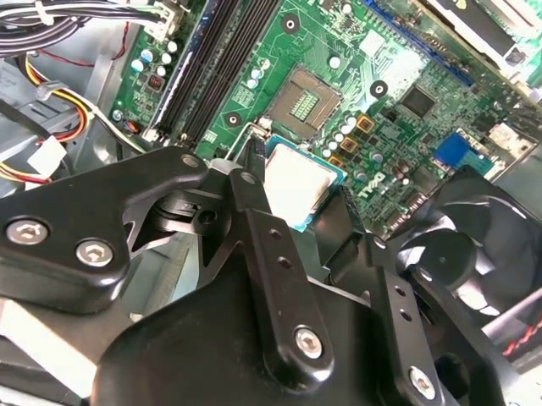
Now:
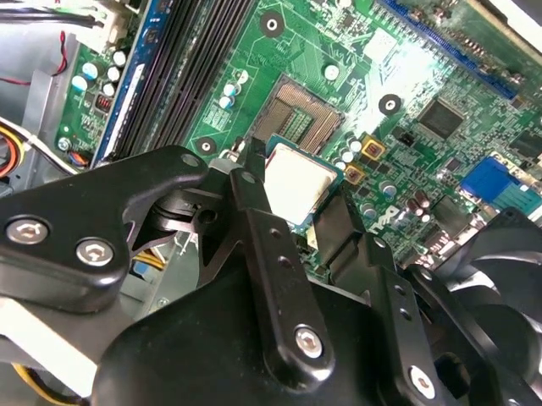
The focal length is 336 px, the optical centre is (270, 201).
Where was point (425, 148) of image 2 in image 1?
[406, 124]
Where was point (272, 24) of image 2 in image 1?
[290, 24]
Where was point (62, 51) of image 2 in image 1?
[123, 40]
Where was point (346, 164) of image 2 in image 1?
[344, 136]
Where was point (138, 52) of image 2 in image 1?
[191, 42]
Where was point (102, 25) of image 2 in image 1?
[165, 21]
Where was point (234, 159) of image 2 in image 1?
[255, 130]
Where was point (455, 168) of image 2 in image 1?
[429, 142]
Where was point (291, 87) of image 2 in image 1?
[303, 73]
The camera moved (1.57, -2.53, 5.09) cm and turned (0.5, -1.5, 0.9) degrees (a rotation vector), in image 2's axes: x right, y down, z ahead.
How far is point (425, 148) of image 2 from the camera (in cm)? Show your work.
In image 1: (406, 124)
Lens distortion: small
Corrected for the turn = (406, 124) rotated by (-0.5, 1.5, -0.9) degrees = (415, 124)
Shift in y = 124 - 148 = -24 px
Pixels from centre = 124 - 201 = -77 px
Depth = (focal length · move down - pixels from centre · move ahead) / shift = (336 · (-2.53) - (-77) · 5.09) / (-24) = (-850.08 - (-391.93)) / (-24) = -458.15 / (-24) = 19.1 cm
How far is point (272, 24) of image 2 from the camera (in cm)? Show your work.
In image 1: (290, 24)
Lens distortion: small
Corrected for the turn = (290, 24) rotated by (-0.5, 1.5, -0.9) degrees = (296, 27)
Shift in x = 296 - 272 = 24 px
Pixels from centre = 296 - 270 = 26 px
Depth = (focal length · move right - pixels from centre · move ahead) / shift = (336 · 1.57 - 26 · 5.09) / 24 = (527.52 - 132.34) / 24 = 395.18 / 24 = 16.5 cm
